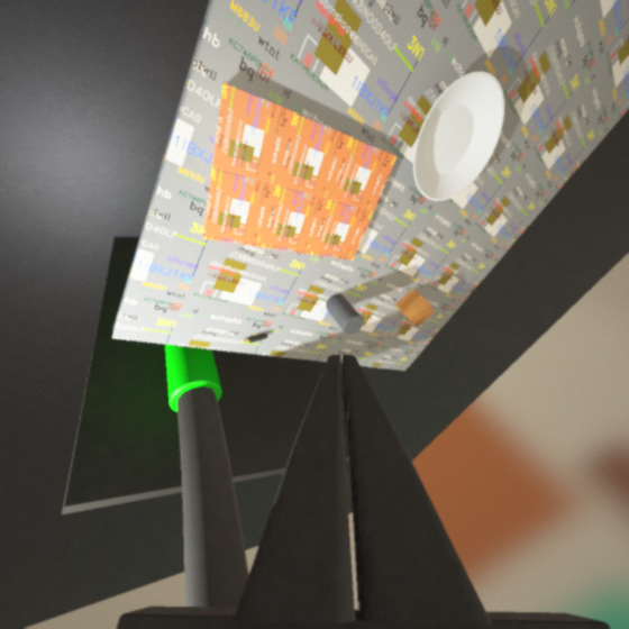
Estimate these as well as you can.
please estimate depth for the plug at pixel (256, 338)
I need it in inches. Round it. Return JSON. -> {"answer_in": 20}
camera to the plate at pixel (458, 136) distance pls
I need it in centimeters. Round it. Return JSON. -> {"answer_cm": 45}
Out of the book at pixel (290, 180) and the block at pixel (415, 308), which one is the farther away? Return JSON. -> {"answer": "block"}
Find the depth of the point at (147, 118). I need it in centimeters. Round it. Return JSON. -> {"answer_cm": 91}
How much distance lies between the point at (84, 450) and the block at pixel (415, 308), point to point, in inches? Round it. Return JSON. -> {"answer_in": 26}
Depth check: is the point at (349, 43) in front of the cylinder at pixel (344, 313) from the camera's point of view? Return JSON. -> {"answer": true}
